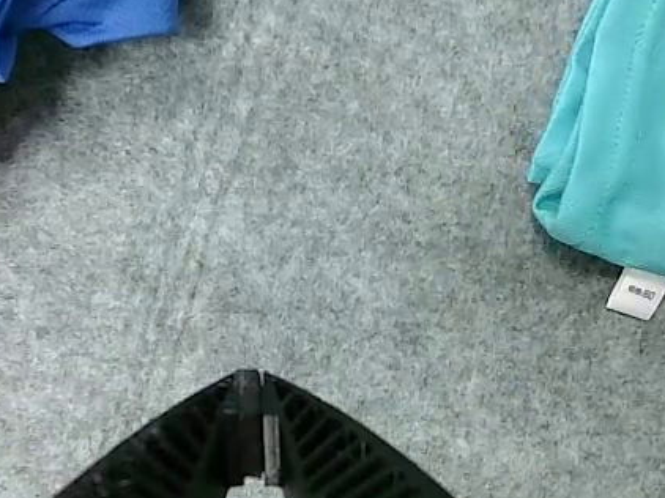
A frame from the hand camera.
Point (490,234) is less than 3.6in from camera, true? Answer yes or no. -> no
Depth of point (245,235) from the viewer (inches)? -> around 8.7in
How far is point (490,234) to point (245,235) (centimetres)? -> around 7.5cm
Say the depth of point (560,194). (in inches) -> around 8.4in
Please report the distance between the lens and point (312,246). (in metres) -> around 0.222m
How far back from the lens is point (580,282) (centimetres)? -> around 22.4cm
